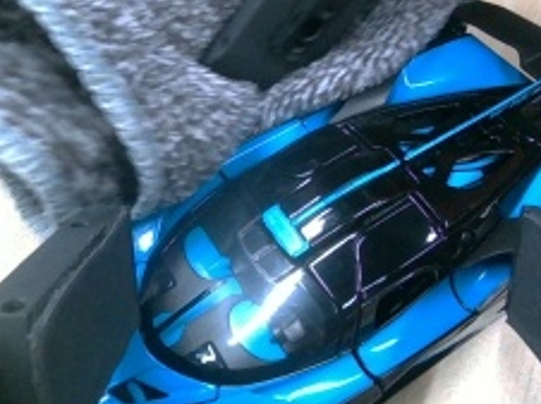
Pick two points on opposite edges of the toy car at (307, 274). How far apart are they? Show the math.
Real size ≈ 5.8 cm
Edges: (225, 166), (394, 389)
Size in pixels = √((394 − 225)² + (389 − 166)²) = 280 px
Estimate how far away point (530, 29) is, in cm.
13.0
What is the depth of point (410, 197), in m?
0.10
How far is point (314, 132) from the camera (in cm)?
11.6
